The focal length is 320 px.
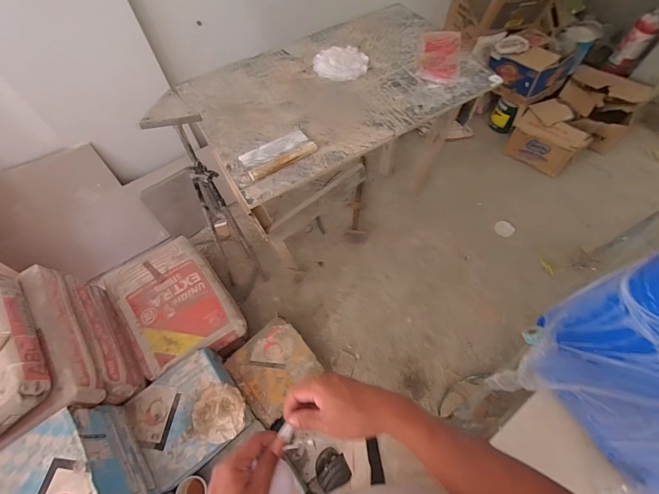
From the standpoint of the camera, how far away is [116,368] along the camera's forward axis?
1.098 m

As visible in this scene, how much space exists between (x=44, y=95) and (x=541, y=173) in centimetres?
248.1

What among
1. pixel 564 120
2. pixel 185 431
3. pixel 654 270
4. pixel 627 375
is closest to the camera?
pixel 654 270

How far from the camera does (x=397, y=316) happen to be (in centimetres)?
154.3

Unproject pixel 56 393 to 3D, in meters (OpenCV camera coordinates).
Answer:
(-0.781, 0.419, 0.915)

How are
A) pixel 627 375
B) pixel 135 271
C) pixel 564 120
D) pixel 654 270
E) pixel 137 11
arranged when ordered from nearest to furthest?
pixel 654 270 < pixel 627 375 < pixel 137 11 < pixel 135 271 < pixel 564 120

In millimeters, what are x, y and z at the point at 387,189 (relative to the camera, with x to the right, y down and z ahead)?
(352, -349, 1946)

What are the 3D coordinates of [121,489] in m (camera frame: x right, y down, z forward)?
(-0.553, 0.646, 0.851)

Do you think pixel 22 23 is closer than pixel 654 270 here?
No

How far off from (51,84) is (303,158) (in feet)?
3.703

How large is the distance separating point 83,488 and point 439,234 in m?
1.619

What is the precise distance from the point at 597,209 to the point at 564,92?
2.506ft

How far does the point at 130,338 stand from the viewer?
4.182 ft

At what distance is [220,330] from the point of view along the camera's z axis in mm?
1283

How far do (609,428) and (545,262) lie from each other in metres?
1.511

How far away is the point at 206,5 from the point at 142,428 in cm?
164.5

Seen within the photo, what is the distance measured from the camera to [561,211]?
1.858 m

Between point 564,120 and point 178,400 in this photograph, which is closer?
point 178,400

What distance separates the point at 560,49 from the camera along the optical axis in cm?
192.7

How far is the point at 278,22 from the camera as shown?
1504 millimetres

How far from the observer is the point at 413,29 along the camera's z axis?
116.2cm

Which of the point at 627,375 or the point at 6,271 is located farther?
the point at 6,271

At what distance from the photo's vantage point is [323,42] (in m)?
1.143
